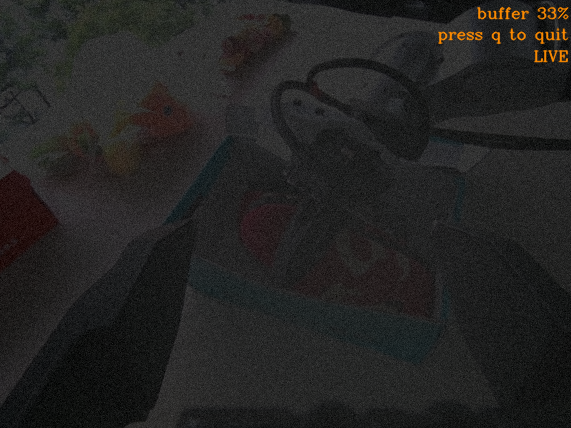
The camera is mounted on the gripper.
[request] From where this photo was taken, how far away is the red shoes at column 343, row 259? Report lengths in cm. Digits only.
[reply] 26.4
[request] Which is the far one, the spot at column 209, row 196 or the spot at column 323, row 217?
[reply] spot at column 209, row 196
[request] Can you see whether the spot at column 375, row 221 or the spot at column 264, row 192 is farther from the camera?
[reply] spot at column 264, row 192
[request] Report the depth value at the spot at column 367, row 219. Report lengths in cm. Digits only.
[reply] 22.1
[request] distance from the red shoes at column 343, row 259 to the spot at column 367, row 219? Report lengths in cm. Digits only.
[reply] 5.4
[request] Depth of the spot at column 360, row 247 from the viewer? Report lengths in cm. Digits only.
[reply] 26.7
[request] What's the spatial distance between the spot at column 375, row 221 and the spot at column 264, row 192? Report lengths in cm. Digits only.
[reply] 13.7
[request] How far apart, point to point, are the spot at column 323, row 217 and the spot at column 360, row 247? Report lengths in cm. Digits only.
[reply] 5.4
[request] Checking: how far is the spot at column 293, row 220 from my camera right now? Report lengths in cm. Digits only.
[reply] 25.0
